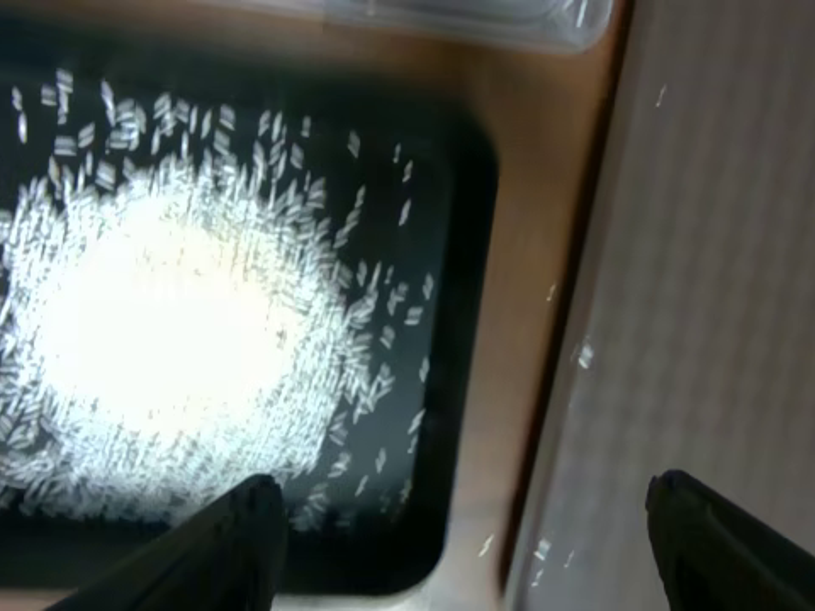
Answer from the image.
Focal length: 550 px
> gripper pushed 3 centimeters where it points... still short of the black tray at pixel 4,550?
Yep.
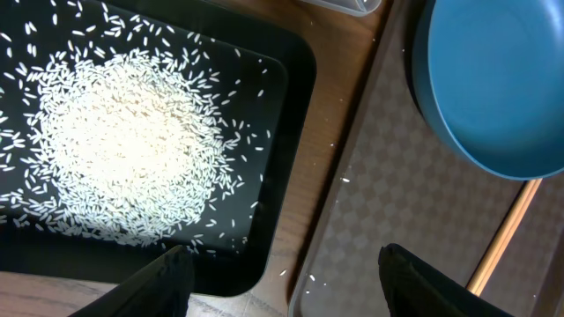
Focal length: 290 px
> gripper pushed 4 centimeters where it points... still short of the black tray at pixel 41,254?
Yep.
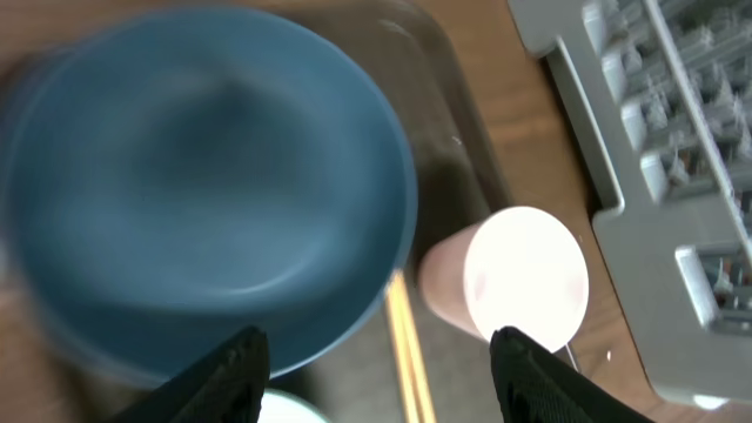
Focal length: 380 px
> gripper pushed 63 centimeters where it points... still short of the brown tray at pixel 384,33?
Nope.
